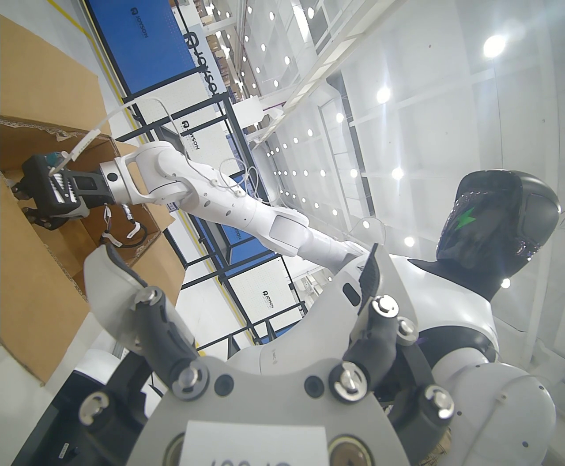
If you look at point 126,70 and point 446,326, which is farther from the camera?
point 126,70

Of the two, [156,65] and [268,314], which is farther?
[268,314]

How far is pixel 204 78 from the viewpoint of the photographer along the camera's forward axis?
2732mm

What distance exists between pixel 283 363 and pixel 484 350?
0.352 metres

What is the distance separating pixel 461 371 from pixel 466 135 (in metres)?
5.486

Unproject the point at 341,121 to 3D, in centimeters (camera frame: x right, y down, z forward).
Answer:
(196.6, -314.1, 565.1)

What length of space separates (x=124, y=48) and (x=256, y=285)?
375.4 centimetres

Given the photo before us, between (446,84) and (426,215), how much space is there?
2643 millimetres

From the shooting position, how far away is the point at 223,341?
188.0cm

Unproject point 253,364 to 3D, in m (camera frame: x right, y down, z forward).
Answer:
(-0.038, 0.297, 0.482)

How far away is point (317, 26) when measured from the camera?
15.648 ft

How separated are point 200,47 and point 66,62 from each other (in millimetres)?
3229

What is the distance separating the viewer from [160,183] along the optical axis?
13.73 inches

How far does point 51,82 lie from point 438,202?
5696 millimetres

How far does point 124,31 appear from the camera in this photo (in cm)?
235.8

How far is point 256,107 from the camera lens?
590.3 centimetres

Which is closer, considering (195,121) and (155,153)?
(155,153)

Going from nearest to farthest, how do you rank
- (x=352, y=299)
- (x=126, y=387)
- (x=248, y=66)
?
(x=126, y=387)
(x=352, y=299)
(x=248, y=66)

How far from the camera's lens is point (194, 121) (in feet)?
9.214

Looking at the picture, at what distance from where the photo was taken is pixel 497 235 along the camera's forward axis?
0.375 metres

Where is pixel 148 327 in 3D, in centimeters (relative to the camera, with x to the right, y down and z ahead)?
(-4.4, 3.3, 7.5)

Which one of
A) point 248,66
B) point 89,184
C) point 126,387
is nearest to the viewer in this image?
point 126,387

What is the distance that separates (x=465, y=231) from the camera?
41.8 cm
